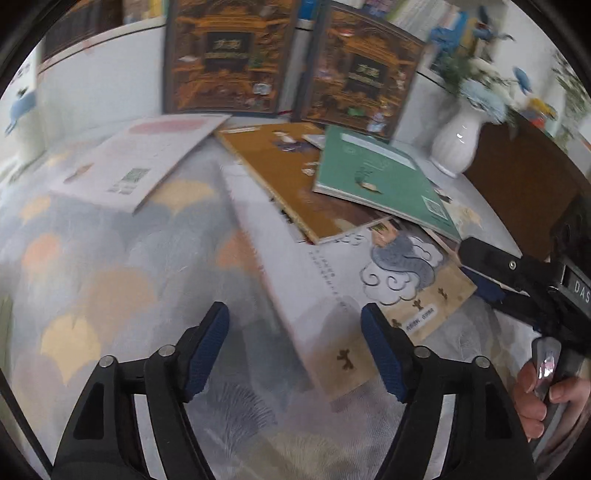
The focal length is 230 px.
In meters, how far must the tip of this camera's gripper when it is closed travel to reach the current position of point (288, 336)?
0.020

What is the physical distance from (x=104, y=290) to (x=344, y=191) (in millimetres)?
194

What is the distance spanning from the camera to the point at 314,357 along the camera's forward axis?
0.103 metres

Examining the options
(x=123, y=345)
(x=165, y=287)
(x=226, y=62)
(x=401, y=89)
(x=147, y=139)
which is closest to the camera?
(x=123, y=345)

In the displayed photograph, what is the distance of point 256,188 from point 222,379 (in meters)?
0.146

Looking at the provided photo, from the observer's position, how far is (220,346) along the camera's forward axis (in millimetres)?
96

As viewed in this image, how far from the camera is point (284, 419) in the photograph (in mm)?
87

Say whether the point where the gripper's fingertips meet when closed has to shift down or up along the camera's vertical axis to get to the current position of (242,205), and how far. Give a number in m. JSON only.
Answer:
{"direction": "up", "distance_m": 0.066}

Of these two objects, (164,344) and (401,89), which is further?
(401,89)

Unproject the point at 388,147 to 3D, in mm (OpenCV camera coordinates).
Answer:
(155, -162, 325)

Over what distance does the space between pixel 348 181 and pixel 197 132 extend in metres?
0.188

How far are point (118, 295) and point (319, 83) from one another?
36.8 cm

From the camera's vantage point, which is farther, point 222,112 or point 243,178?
point 222,112

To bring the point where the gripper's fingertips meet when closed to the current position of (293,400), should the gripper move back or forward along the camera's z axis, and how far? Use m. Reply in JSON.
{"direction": "back", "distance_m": 0.036}

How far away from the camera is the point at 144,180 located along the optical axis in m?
0.165

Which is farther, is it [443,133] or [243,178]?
[443,133]

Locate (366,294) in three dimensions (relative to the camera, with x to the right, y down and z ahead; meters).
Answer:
(0.046, 0.030, 0.136)

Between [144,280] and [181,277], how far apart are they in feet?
0.081

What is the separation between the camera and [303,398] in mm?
95

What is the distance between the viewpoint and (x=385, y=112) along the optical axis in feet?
1.086

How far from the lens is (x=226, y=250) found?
0.144 meters

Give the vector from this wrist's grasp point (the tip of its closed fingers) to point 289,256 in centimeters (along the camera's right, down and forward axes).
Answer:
(-0.3, -2.8, 1.3)

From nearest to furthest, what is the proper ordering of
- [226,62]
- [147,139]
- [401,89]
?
[147,139], [226,62], [401,89]

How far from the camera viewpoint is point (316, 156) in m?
0.241

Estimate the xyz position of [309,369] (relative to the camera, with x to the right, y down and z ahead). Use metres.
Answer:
(0.008, 0.059, 0.098)

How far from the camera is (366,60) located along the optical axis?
0.258 meters

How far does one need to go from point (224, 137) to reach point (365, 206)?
18.5 cm
